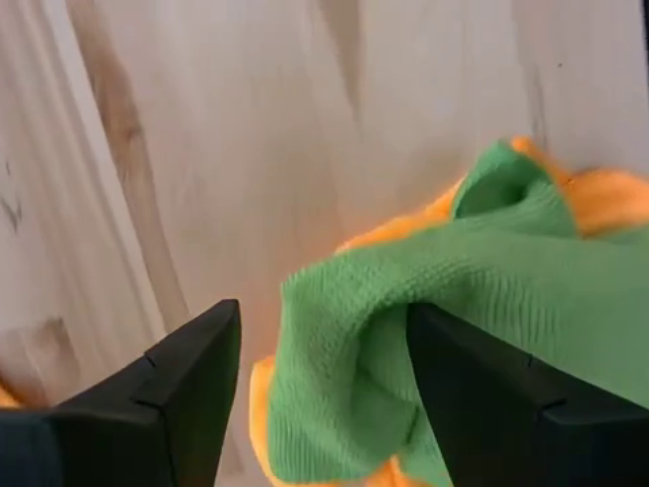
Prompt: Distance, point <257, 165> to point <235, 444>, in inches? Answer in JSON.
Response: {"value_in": 5.2}

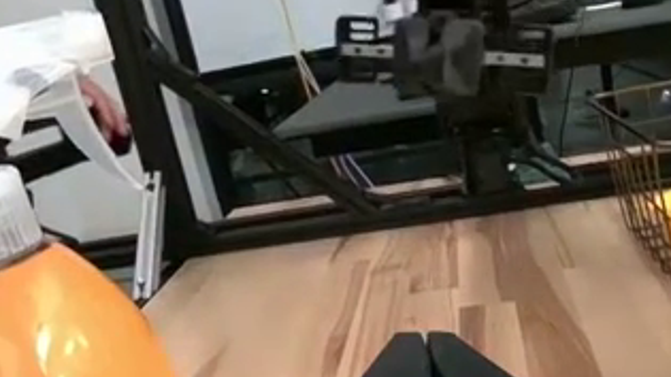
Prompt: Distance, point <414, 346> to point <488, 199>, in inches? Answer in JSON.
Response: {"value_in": 26.8}

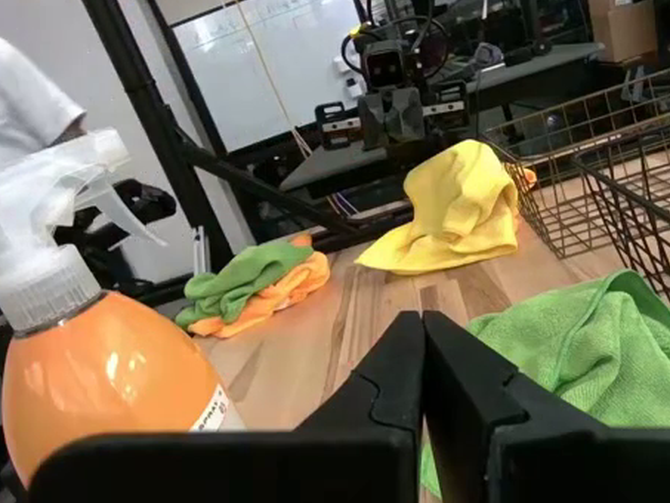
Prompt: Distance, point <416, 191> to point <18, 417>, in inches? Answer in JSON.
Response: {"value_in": 19.9}

